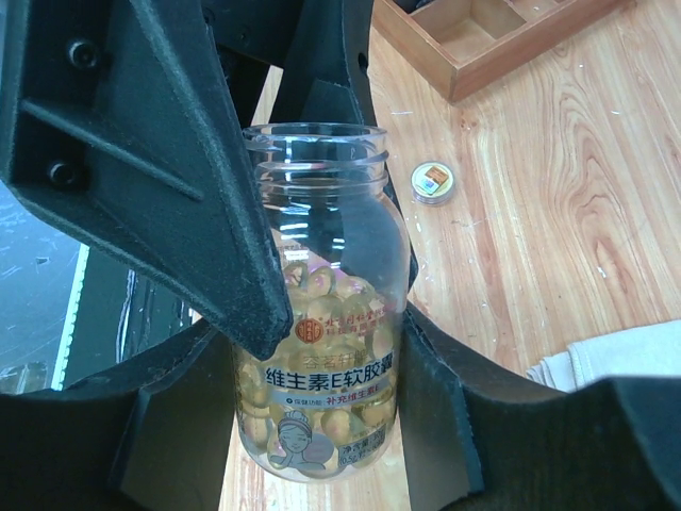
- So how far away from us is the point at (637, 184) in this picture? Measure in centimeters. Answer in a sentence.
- The point at (637, 184) lies at roughly 36cm from the camera.
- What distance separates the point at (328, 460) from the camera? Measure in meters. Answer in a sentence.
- The point at (328, 460) sits 0.10m from the camera.
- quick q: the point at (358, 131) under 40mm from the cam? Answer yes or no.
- No
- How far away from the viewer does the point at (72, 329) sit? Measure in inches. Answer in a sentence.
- Looking through the camera, the point at (72, 329) is about 15in away.
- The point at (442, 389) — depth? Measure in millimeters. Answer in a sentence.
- The point at (442, 389) lies at roughly 76mm from the camera.
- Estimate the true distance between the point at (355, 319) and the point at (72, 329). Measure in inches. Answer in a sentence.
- The point at (355, 319) and the point at (72, 329) sit about 15in from each other.
